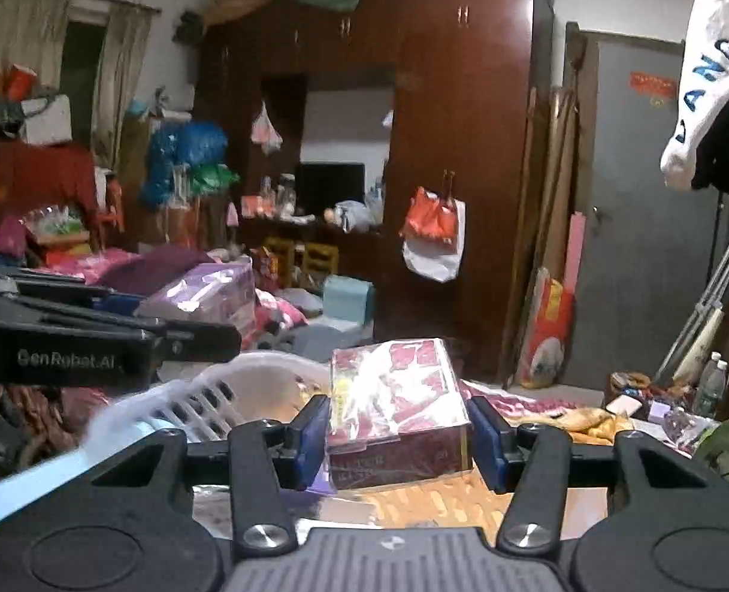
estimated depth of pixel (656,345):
2.1 m
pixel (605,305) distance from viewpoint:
2.2 m
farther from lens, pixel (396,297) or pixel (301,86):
pixel (301,86)
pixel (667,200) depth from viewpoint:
2.0 m
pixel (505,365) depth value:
2.4 m
